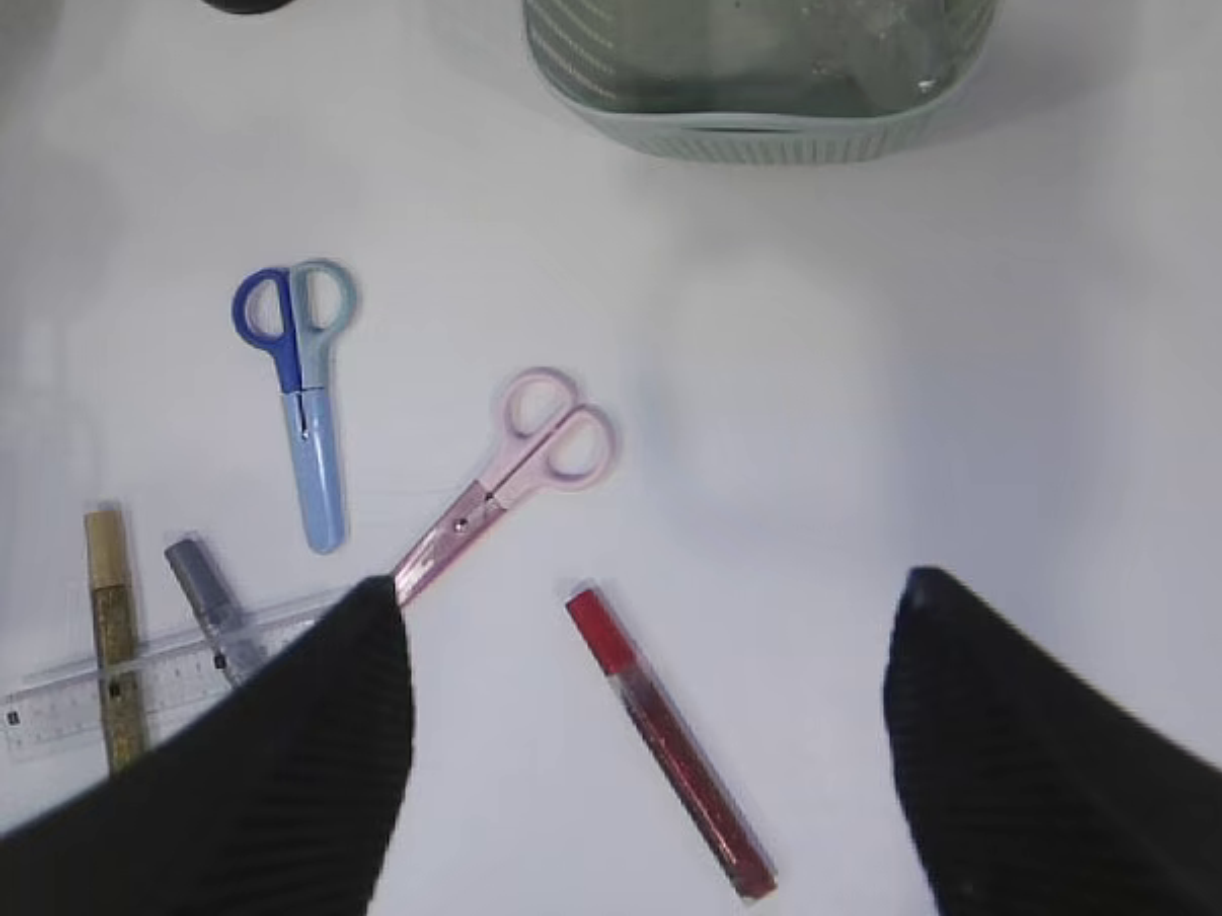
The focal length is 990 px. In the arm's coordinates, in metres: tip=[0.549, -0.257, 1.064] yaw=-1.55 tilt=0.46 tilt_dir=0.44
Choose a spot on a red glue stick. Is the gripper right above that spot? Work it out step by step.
Red glue stick: pixel (669, 744)
Spot straight below the gripper: (770, 450)
Gap right in the picture ≈ -0.037 m
Gap up in the picture ≈ -0.111 m
Picture right, in the arm's axes = (cos(yaw), sin(yaw)) = (cos(-1.55), sin(-1.55)) = (0.021, -1.000)
Picture up, in the arm's axes = (-sin(yaw), cos(yaw)) = (1.000, 0.021)
Move = gap right * picture right + gap up * picture up = -0.037 * (0.021, -1.000) + (-0.111) * (1.000, 0.021) = (-0.112, 0.035) m
New position = tip + move = (0.549, -0.257) + (-0.112, 0.035) = (0.437, -0.222) m
Distance to move = sqrt((-0.112)^2 + 0.035^2) = 0.117 m
Lined up (within 0.02 m)? 0.117 >= 0.02, so no
